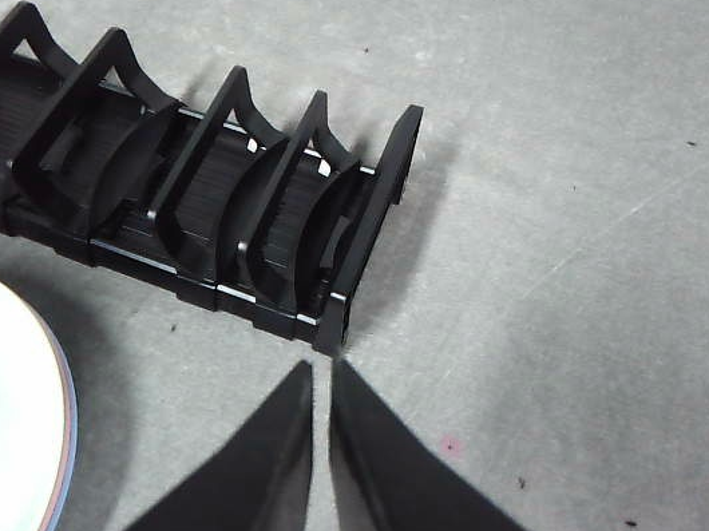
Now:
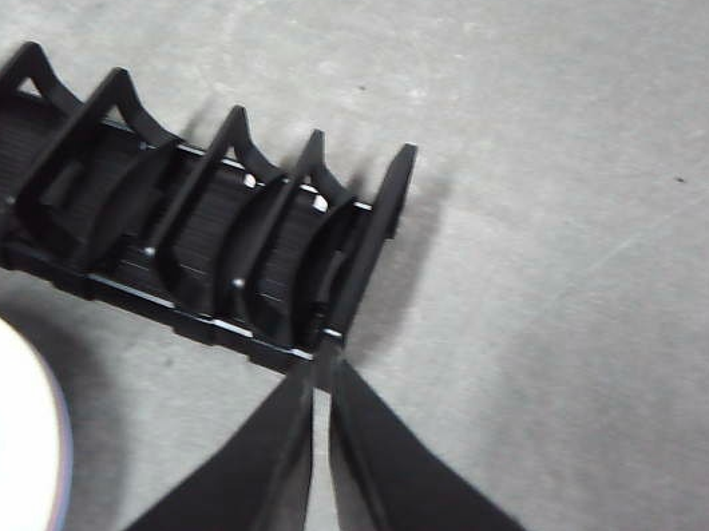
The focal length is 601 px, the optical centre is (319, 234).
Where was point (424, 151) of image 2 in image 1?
[430, 115]
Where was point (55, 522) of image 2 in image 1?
[62, 486]
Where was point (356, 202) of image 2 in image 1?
[360, 167]
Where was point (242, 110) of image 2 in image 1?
[243, 71]
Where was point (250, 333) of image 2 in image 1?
[255, 299]
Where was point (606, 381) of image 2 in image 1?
[614, 346]
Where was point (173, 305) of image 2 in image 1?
[176, 271]
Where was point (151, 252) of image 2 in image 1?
[153, 218]
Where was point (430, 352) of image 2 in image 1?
[436, 317]
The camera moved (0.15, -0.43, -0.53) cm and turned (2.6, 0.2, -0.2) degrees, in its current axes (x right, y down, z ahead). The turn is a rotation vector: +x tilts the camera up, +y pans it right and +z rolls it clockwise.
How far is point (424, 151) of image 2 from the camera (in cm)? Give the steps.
In image 1: (430, 115)
Lens distortion: small
With the camera's turn undone = (430, 115) rotated by (-2.6, -0.2, 0.2) degrees = (427, 144)
Parallax in y = 144 − 151 = -7 px, too small to triangulate
Depth ≈ 41.8 cm
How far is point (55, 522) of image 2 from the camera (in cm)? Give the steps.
In image 1: (62, 486)
Lens distortion: small
With the camera's turn undone = (62, 486) rotated by (-2.6, -0.2, 0.2) degrees = (53, 518)
Parallax in y = 518 − 522 = -4 px, too small to triangulate
Depth ≈ 27.1 cm
